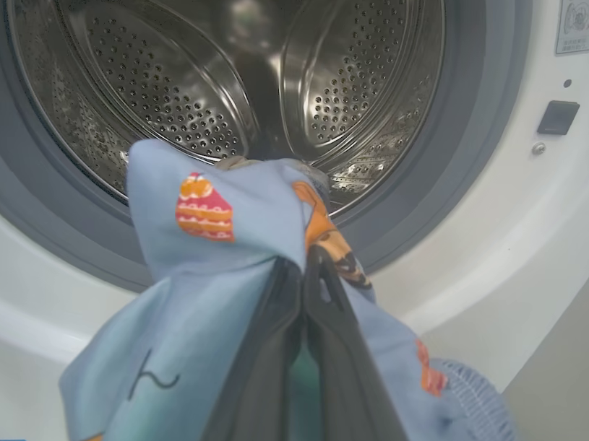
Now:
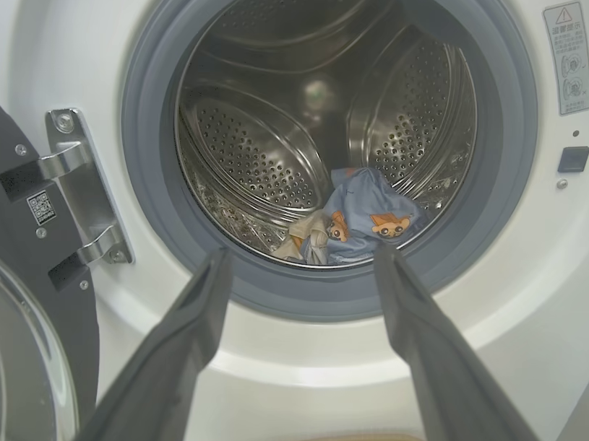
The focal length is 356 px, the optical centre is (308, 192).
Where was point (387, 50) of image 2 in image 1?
out of view
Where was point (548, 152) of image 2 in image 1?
[531, 105]
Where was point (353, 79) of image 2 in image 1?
[293, 1]
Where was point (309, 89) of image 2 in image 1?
[237, 8]
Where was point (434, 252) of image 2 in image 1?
[373, 222]
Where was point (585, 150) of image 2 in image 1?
[573, 107]
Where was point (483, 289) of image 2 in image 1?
[425, 269]
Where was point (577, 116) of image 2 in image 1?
[574, 59]
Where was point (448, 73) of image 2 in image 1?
[405, 12]
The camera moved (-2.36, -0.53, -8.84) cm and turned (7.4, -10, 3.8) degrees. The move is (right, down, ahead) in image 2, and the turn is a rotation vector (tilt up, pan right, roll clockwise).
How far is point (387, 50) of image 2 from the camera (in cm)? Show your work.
In image 1: out of view, so can't triangulate
Depth ≈ 55.4 cm
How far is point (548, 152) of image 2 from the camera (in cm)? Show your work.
In image 1: (531, 105)
Lens distortion: small
With the camera's turn undone = (531, 105) rotated by (-7.4, 10, -3.8) degrees = (615, 126)
Parallax in x = 615 - 548 = 67 px
Pixels from centre = 615 - 308 = 307 px
Depth = (focal length * move right - pixels from centre * move ahead) / parallax = (356 * (-2.36) - 307 * (-8.84)) / 67 = (-840.16 - (-2713.88)) / 67 = 1873.72 / 67 = 28.0 cm
